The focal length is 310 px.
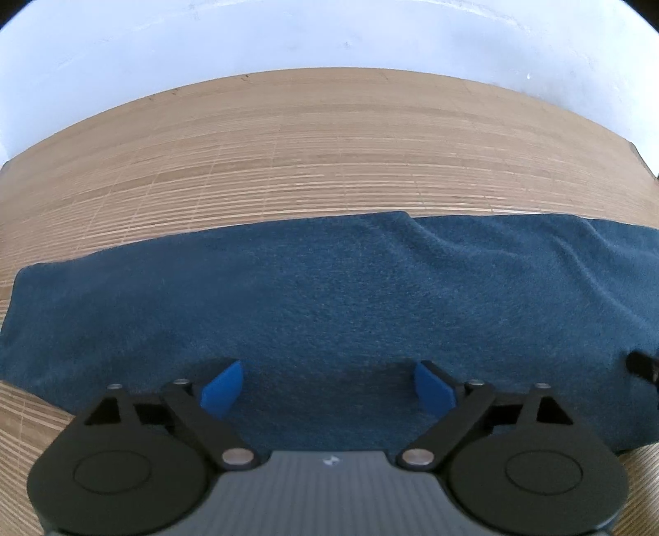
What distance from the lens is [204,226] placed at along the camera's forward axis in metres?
0.226

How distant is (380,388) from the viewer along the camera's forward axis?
0.155m

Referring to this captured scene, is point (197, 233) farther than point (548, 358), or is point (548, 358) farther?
point (197, 233)

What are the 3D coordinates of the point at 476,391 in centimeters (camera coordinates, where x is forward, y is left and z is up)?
(8.8, -4.6, -3.2)

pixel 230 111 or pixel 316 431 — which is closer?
pixel 316 431

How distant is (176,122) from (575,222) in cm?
49.3

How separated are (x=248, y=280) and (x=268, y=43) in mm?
476

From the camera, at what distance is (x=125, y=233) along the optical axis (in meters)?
0.225

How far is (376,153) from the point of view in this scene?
11.05 inches

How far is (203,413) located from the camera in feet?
0.247

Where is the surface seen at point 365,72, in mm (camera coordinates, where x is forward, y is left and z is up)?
(439, -57, 383)

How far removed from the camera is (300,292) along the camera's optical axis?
188 millimetres

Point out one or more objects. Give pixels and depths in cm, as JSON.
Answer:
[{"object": "white wall", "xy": [329, 32], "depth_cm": 39.7}, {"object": "dark blue garment", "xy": [329, 288], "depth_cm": 18.9}]

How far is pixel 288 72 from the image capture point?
1.432 ft

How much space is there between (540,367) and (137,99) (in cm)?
70.9

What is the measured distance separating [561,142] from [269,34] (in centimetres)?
51.8

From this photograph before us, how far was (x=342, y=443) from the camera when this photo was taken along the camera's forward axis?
13.9cm

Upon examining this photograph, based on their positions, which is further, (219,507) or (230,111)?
(230,111)
